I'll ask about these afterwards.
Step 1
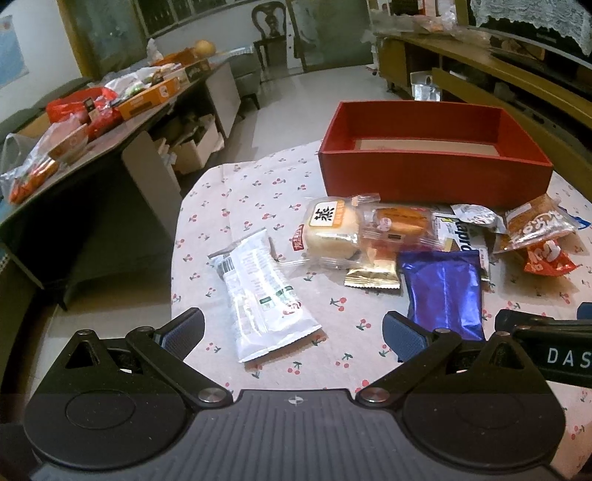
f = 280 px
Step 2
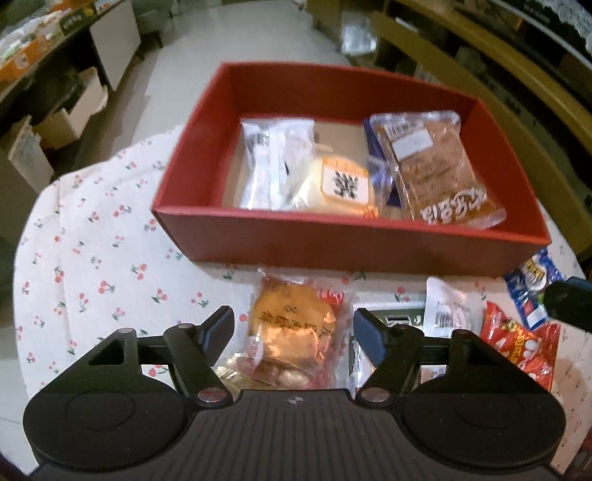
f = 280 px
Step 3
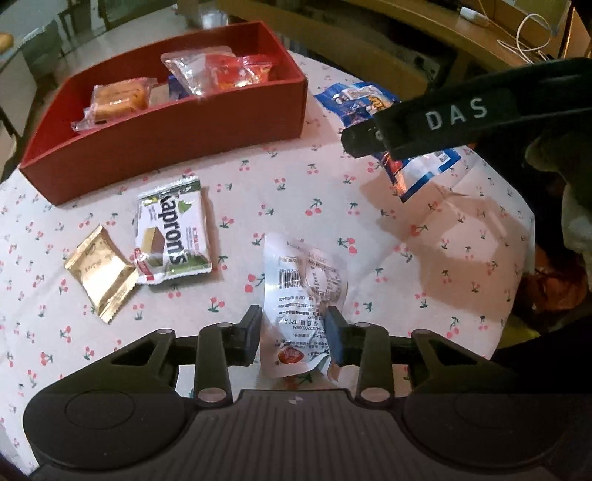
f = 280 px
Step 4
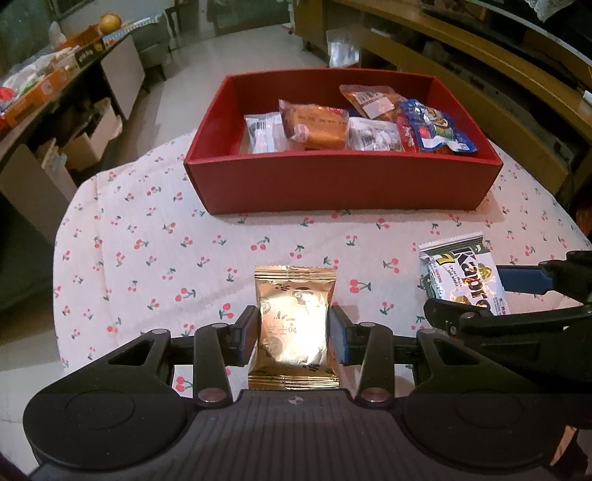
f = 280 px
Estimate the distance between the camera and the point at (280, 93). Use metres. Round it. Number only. 0.33
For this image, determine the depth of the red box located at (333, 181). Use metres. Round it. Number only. 0.23
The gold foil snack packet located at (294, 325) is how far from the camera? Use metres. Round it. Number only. 0.15
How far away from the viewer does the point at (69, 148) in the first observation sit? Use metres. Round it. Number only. 0.41
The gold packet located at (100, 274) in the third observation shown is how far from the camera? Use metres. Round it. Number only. 0.18
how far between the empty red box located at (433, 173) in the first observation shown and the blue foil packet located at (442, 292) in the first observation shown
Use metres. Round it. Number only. 0.13
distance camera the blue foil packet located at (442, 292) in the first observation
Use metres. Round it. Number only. 0.20
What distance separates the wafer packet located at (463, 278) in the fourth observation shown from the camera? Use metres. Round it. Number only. 0.16
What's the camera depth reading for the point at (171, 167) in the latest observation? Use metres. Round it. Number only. 0.31
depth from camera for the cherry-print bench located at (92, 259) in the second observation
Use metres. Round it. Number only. 0.20
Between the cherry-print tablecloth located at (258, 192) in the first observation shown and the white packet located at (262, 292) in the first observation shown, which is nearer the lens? white packet
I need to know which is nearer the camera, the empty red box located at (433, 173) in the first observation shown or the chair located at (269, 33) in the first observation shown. empty red box
